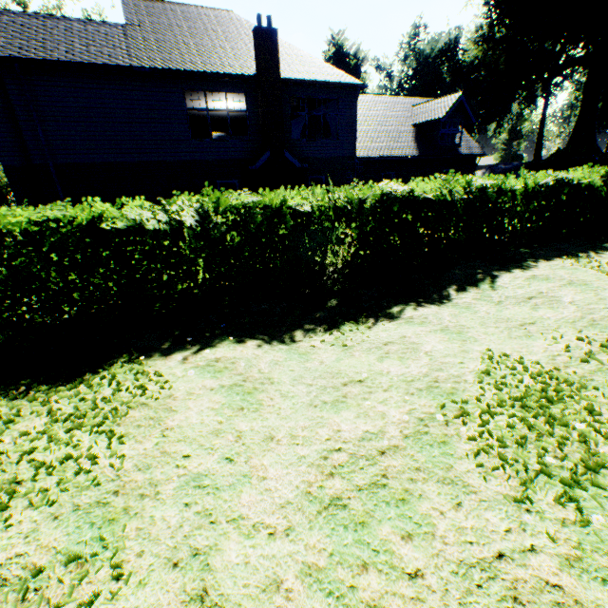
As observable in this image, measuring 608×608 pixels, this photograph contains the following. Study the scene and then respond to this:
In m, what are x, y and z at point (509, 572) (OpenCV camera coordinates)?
(1.59, 2.07, 2.34)

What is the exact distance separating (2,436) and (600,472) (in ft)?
21.2

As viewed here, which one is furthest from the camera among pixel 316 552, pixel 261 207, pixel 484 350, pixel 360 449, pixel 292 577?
pixel 261 207

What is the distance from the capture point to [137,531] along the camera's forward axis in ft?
8.28

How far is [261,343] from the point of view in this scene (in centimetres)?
554

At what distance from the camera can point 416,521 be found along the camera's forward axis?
2.70 meters

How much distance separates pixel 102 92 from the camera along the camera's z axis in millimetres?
12289

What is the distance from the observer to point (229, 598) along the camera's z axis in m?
2.10

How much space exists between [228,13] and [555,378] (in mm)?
22711

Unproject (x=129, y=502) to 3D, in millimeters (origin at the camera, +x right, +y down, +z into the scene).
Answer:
(-1584, 1799, 2762)

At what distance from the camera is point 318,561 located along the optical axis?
2.41m

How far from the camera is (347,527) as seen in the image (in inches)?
104

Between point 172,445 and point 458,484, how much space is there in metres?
3.00

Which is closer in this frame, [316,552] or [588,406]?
[316,552]

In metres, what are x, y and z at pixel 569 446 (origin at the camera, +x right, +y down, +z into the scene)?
(2.80, 1.51, 3.21)

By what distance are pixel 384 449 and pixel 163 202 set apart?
229 inches

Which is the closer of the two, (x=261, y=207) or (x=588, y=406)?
(x=588, y=406)

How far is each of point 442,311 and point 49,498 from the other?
22.2 ft

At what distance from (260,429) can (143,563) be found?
1556 mm

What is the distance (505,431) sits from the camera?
136 inches

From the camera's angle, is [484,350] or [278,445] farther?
[484,350]

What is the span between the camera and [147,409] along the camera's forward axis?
3883 millimetres

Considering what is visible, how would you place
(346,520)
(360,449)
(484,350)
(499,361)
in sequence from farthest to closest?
(484,350), (499,361), (360,449), (346,520)
